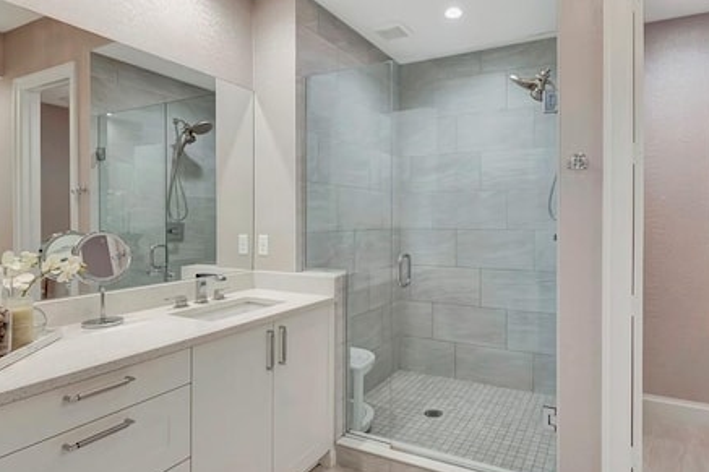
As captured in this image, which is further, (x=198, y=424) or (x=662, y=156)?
(x=662, y=156)

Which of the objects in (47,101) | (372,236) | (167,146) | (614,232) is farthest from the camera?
(372,236)

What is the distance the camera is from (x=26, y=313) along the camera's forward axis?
1460mm

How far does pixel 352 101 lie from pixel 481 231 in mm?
1320

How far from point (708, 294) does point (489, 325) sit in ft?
4.56

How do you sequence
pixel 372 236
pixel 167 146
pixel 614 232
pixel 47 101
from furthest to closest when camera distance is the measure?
1. pixel 372 236
2. pixel 167 146
3. pixel 47 101
4. pixel 614 232

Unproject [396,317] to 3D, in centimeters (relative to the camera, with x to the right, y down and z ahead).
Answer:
(34, 61, 322)

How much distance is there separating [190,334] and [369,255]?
1.35m

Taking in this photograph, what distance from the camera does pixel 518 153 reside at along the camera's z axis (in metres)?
2.83

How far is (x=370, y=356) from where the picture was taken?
269cm

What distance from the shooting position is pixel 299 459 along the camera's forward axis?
2.07 meters

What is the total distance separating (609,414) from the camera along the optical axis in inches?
60.7

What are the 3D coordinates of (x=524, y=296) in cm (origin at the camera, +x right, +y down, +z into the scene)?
(123, 43, 290)

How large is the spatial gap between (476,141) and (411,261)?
1.06 meters

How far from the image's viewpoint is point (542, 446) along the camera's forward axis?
7.05 feet

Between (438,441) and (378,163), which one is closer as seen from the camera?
(438,441)

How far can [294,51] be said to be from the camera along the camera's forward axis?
2380 mm

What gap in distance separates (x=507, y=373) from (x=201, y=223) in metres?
2.28

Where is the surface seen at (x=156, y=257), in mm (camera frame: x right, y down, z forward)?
(-924, 93, 2158)

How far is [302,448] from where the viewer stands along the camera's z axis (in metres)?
2.09

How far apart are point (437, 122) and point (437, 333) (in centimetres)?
164

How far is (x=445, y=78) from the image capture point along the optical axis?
317 cm
